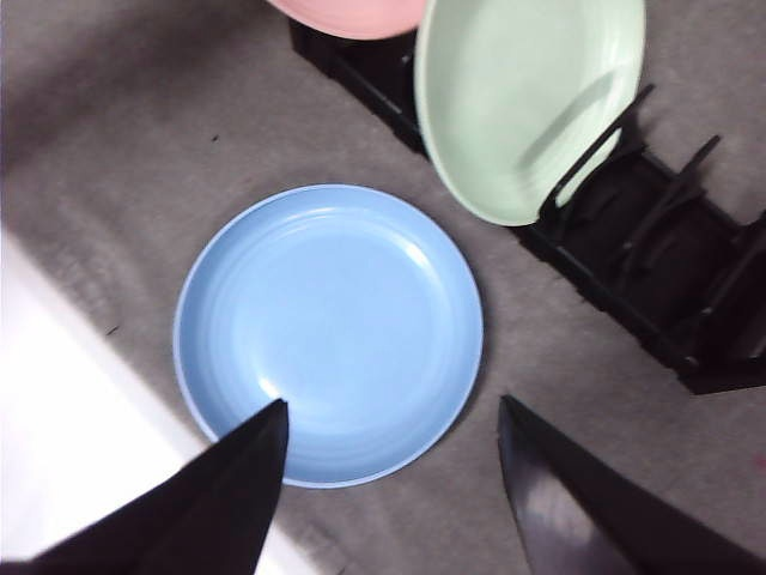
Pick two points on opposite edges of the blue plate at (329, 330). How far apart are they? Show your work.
Physical size ≈ 20.2 cm
Edge pixels: (197, 256), (461, 411)
Apparent size = √((461 − 197)² + (411 − 256)²) = 306 px
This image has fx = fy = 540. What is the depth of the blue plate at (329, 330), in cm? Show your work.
Distance = focal length × physical size ÷ apparent size = 540 × 20.2 ÷ 306 = 35.6 cm
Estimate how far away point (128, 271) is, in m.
0.385
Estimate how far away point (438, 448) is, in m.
0.361
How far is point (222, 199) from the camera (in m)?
0.402
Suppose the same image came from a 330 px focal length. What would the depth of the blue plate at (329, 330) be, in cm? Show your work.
Distance = focal length × physical size ÷ apparent size = 330 × 20.2 ÷ 306 = 21.8 cm
